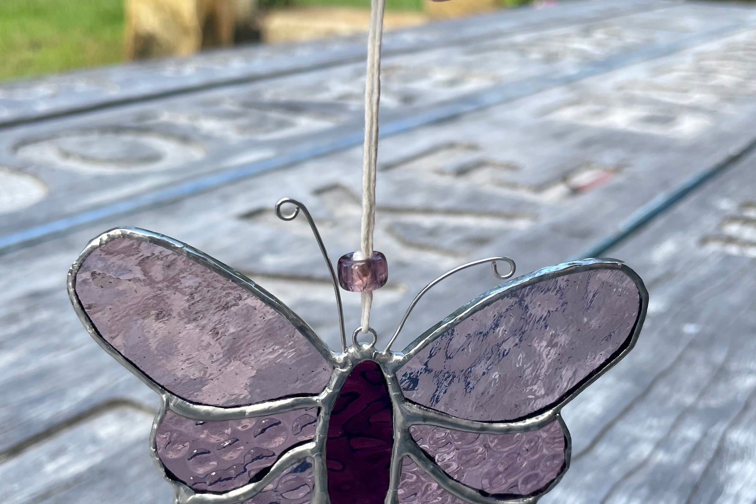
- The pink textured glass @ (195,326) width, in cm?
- 2.4 centimetres.
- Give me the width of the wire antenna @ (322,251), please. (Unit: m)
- 0.001 metres.
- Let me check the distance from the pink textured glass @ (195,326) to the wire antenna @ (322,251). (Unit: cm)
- 2.9 centimetres.
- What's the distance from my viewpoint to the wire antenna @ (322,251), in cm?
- 27.1 centimetres.
